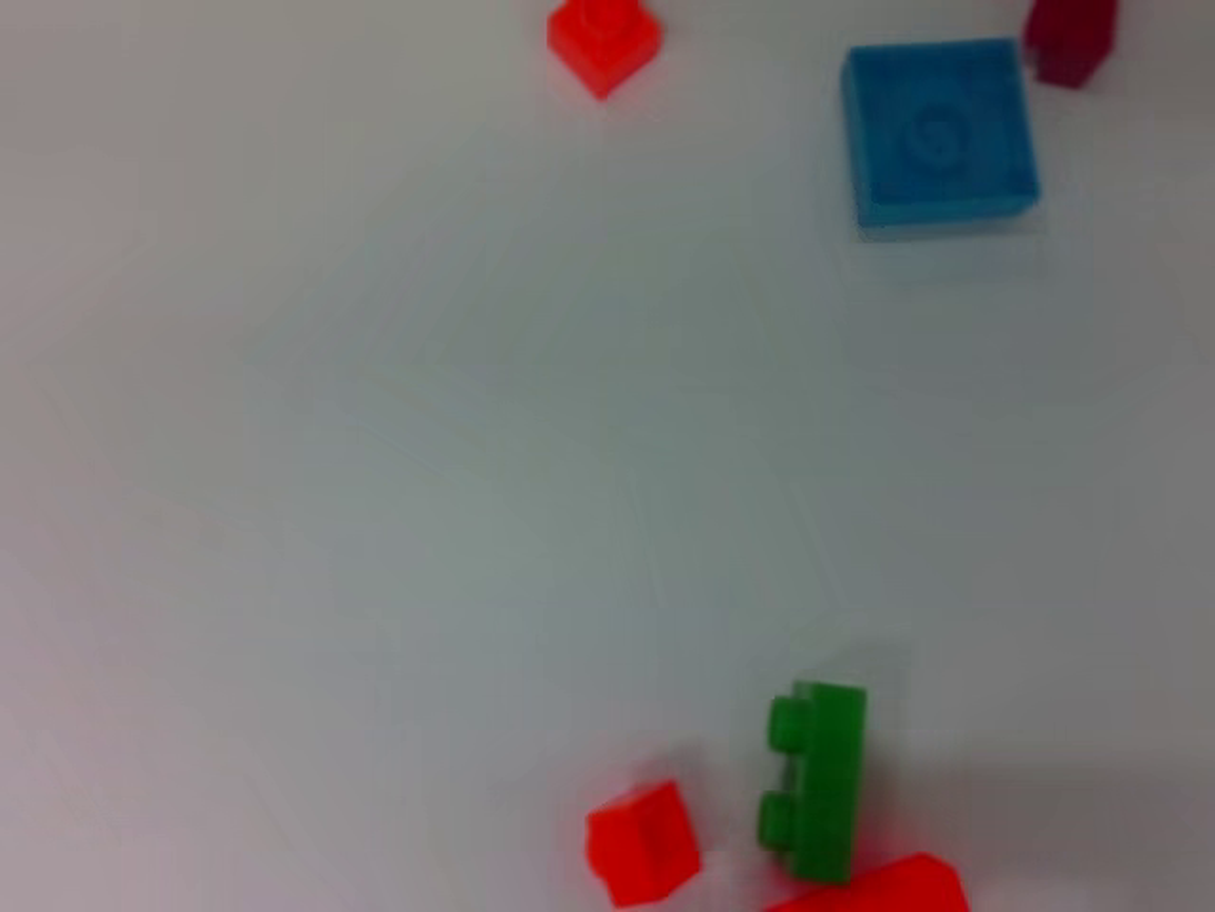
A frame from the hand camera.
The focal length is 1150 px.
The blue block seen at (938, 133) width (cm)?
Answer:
3.4 cm.
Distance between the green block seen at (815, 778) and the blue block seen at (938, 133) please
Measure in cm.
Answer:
11.9 cm.
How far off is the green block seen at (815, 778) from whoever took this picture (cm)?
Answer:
18.9 cm.
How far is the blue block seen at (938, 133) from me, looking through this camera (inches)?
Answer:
8.5 in.
